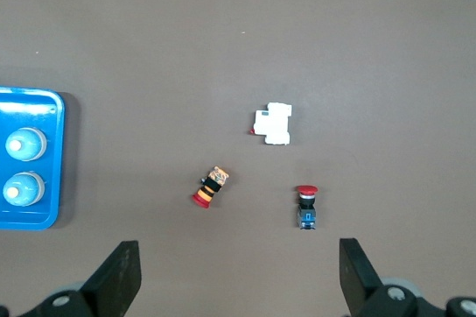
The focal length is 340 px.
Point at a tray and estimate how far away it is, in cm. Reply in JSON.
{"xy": [57, 165], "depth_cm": 62.4}
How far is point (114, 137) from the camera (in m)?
0.66
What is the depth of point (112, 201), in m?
0.66
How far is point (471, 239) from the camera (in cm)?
67.9
